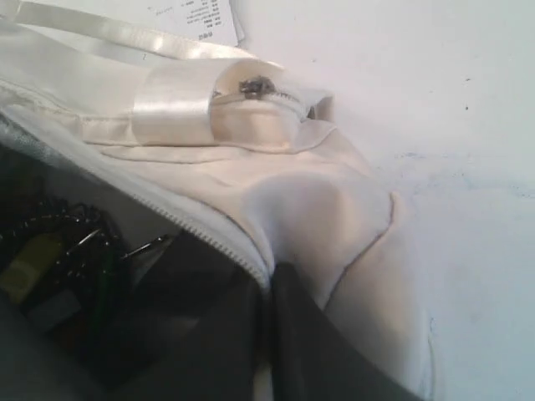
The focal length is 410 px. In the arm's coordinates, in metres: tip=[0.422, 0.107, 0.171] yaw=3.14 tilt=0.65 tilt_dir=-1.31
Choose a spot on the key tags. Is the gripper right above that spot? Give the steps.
Key tags: pixel (101, 276)
Going straight down, the gripper lands at: (308, 295)
Error right in the image ≈ -0.112 m
Error up in the image ≈ 0.009 m
Image right, in the arm's axes = (cos(yaw), sin(yaw)) = (cos(3.14), sin(3.14)) = (-1.000, 0.002)
Image up, in the arm's axes = (-sin(yaw), cos(yaw)) = (-0.002, -1.000)
Move = error right · image right + error up · image up = -0.112 · (-1.000, 0.002) + 0.009 · (-0.002, -1.000) = (0.112, -0.009) m
New position = tip + move = (0.422, 0.107) + (0.112, -0.009) = (0.534, 0.098) m
Distance to move = √(0.112² + (-0.009)²) = 0.112 m
Lined up (within 0.02 m)? 0.112 ≥ 0.02, so no
